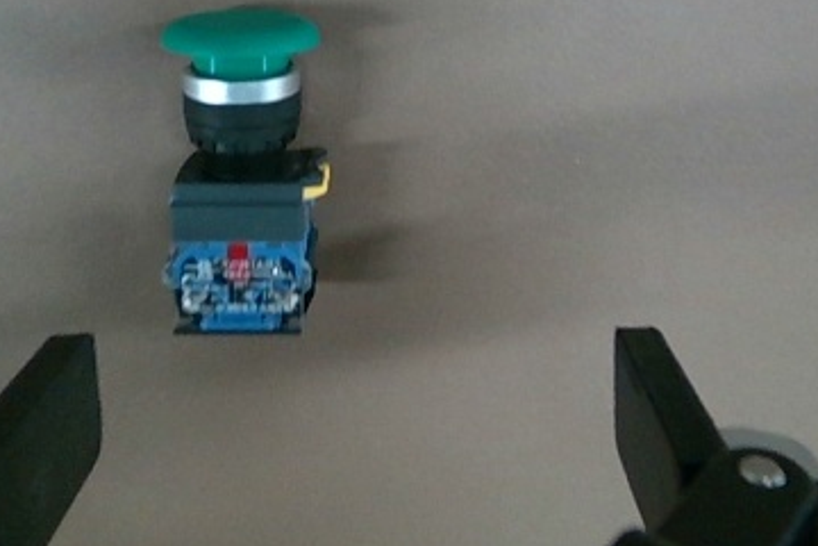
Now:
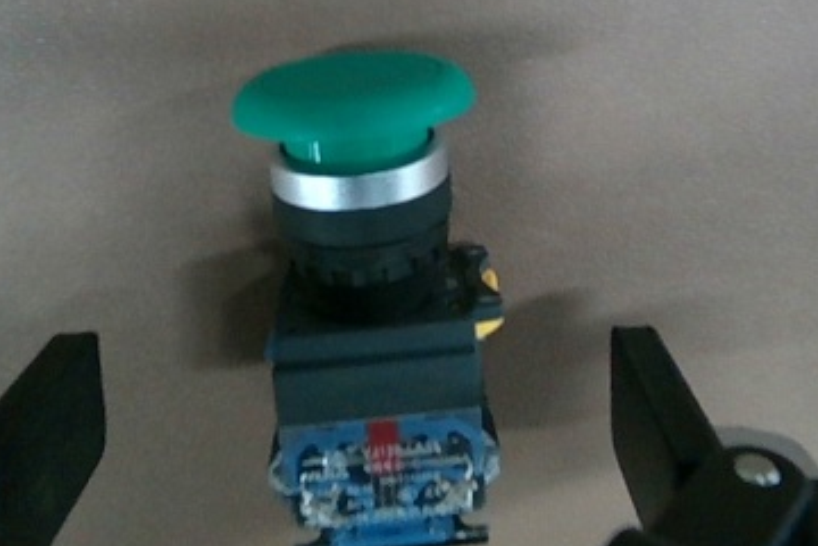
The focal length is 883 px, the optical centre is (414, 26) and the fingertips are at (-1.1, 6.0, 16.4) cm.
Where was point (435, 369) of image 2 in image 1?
[276, 214]
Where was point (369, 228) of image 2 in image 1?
[240, 117]
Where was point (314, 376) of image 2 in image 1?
[197, 211]
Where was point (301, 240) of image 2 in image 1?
[195, 121]
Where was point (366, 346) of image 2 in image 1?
[233, 195]
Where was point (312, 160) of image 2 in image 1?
[209, 71]
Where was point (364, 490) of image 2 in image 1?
[223, 289]
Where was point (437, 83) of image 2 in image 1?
[297, 28]
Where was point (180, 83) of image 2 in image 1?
[127, 21]
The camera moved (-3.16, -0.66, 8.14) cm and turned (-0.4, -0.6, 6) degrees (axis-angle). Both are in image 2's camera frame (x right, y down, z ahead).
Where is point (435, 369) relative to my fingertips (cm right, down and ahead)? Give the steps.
In image 1: (276, 214)
Lens distortion: small
Corrected for the turn = (276, 214) rotated by (0.4, 0.6, -6) degrees = (306, 220)
Parallax in y = 220 - 369 = -149 px
Pixels from centre = 220 - 26 = 194 px
Depth = (focal length · move down - pixels from centre · move ahead) / parallax = (883 · (-0.66) - 194 · 8.14) / (-149) = (-582.78 - 1579.16) / (-149) = -2161.94 / (-149) = 14.5 cm
Right of the camera = (x - centre x) · depth / focal length = (435 - 414) · 14.5 / 883 = 0.3 cm
Down from the camera = (y - centre y) · depth / focal length = (369 - 26) · 14.5 / 883 = 5.6 cm
Offset = (right, down, depth) - fingertips = (0.3, 5.6, 14.5) - (-1.1, 6.0, 16.4) = (1.4, -0.4, -1.9) cm
If I closed now, would that point be between the fingertips? yes
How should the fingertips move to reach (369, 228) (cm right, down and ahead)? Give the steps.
In image 1: (240, 117)
Lens distortion: small
Corrected for the turn = (240, 117) rotated by (0.4, 0.6, -6) degrees = (260, 128)
Parallax in x = 260 - 369 = -109 px
Pixels from centre = 260 - 414 = -154 px
Depth = (focal length · move right - pixels from centre · move ahead) / parallax = (883 · (-3.16) - (-154) · 8.14) / (-109) = (-2790.28 - (-1253.56)) / (-109) = -1536.72 / (-109) = 14.1 cm
Right of the camera = (x - centre x) · depth / focal length = (369 - 414) · 14.1 / 883 = -0.7 cm
Down from the camera = (y - centre y) · depth / focal length = (228 - 26) · 14.1 / 883 = 3.2 cm
Offset = (right, down, depth) - fingertips = (-0.7, 3.2, 14.1) - (-1.1, 6.0, 16.4) = (0.4, -2.8, -2.3) cm
If I closed now, would that point be between the fingertips? no
